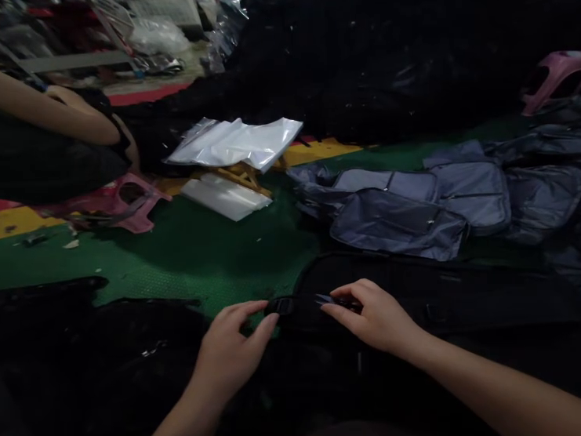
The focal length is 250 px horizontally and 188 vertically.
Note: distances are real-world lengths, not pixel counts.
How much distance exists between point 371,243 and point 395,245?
0.288 feet

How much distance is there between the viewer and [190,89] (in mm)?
1650

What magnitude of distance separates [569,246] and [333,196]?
98.2 cm

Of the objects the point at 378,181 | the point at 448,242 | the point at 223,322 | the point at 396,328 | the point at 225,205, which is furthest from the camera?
the point at 225,205

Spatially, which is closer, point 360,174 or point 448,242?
point 448,242

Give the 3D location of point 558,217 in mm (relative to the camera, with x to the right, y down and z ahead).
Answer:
(1001, -9, 747)

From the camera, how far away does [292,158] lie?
1609 mm

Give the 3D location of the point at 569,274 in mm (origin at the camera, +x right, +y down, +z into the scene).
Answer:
(1040, 276, 720)

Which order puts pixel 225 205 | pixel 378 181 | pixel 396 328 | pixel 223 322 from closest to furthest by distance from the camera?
pixel 396 328 < pixel 223 322 < pixel 378 181 < pixel 225 205

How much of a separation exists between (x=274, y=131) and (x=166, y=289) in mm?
1007

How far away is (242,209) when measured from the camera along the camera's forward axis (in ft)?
4.18

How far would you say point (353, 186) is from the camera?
111.6cm

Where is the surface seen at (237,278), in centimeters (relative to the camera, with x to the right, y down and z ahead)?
(-20.4, 32.1, 103.1)

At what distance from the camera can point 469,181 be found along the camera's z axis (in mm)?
974

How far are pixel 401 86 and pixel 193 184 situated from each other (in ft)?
4.40

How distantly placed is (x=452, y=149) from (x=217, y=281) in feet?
4.87

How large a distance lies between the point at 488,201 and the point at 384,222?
1.641 feet

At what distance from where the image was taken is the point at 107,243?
1330 mm

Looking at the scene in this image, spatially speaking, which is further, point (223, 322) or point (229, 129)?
point (229, 129)

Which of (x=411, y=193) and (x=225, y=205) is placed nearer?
(x=411, y=193)

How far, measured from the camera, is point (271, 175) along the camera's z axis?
1.48 metres

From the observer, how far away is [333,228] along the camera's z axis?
913 millimetres

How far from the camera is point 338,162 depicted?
1.43m
